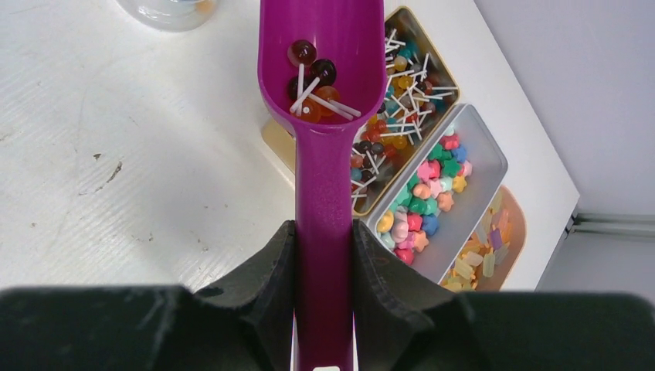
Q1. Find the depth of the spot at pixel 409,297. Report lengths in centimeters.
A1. 7.0 centimeters.

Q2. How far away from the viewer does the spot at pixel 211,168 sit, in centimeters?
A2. I'd estimate 28.3 centimeters.

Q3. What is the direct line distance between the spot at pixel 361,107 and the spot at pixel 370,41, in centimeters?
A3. 3.4 centimeters

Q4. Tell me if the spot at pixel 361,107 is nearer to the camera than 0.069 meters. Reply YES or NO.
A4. NO.

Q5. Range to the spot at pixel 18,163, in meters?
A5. About 0.223 meters.

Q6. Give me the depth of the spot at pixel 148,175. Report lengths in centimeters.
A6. It's about 26.0 centimeters away.

